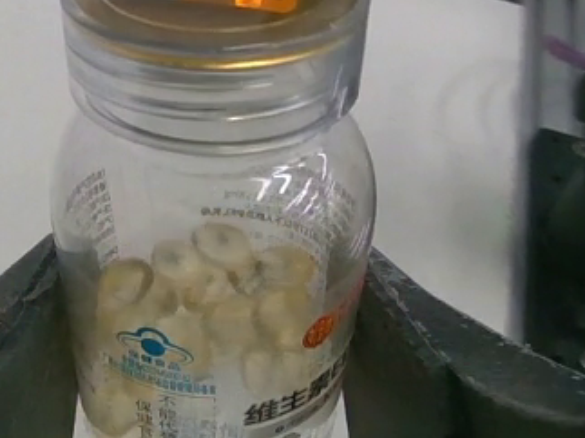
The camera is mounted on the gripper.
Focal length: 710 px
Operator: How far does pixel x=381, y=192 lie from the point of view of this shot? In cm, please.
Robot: It's 46.5 centimeters away.
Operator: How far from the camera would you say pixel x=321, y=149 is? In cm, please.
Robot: It's 9.4 centimeters away.
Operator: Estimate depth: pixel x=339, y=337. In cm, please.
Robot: Maybe 11.4 centimeters.
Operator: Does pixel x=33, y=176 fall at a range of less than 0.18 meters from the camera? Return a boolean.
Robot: false
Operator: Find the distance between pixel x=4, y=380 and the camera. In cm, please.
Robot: 8.6 centimeters or so.
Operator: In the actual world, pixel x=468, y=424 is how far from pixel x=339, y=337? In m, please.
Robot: Somewhere around 0.043 meters.
